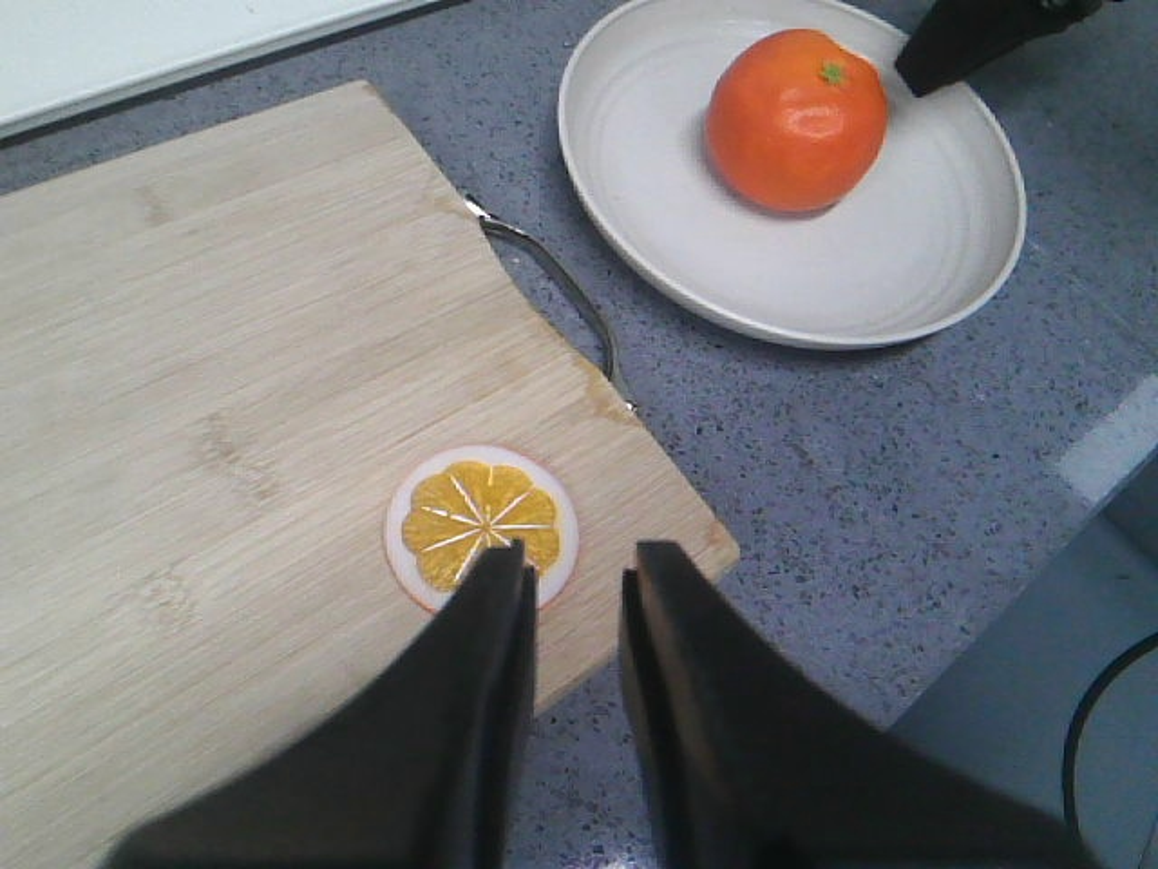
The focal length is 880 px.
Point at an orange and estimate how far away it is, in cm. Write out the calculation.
Location: (798, 109)
Edges: (721, 76), (868, 167)
Apparent span = √((868 − 721)² + (167 − 76)²) = 173 px
Actual span ≈ 7.0 cm
Depth = focal length × actual span / apparent span = 880 × 7.0 / 173 = 35.6 cm
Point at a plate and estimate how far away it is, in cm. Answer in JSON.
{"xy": [891, 267], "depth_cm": 37.9}
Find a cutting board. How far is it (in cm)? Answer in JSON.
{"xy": [259, 312], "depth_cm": 29.8}
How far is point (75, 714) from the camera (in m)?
0.230
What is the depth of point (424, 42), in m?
0.401
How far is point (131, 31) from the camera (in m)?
0.368
